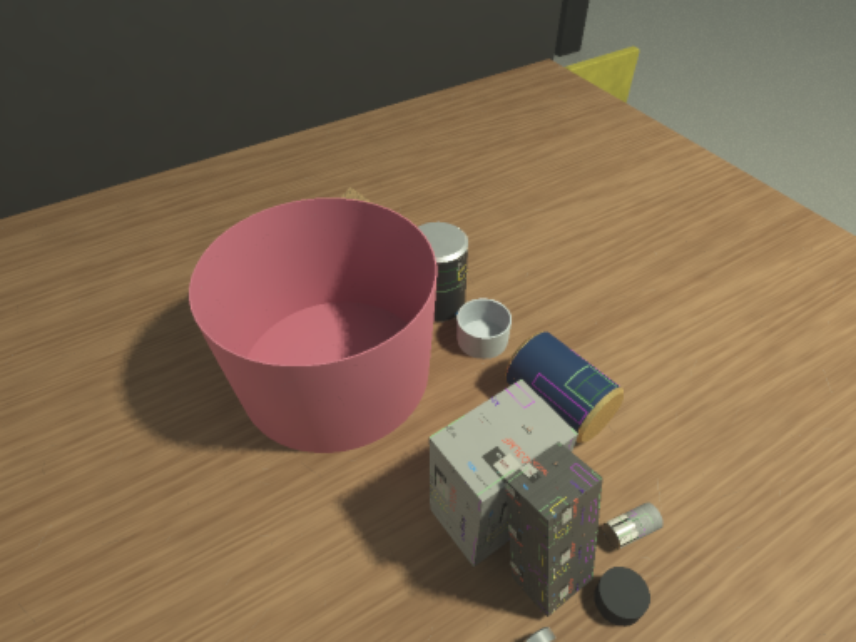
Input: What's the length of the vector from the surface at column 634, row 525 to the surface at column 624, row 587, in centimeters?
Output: 5.8 cm.
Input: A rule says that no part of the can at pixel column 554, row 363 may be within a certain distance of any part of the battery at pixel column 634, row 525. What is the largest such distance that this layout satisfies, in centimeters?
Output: 8.0 cm.
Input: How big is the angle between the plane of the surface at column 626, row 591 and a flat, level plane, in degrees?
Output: 0 degrees.
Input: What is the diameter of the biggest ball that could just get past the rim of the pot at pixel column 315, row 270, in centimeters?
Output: 24.1 cm.
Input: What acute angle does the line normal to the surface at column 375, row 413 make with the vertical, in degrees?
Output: 86 degrees.
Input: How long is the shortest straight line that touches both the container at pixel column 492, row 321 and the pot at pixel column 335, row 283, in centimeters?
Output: 3.8 cm.
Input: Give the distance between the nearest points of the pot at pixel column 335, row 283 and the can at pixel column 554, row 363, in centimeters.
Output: 8.6 cm.
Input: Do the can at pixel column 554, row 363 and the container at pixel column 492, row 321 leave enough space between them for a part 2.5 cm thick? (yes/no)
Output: Yes.
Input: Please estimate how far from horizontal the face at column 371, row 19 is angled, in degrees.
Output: 90 degrees.
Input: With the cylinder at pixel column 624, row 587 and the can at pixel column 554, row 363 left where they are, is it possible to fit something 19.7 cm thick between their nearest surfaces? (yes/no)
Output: No.
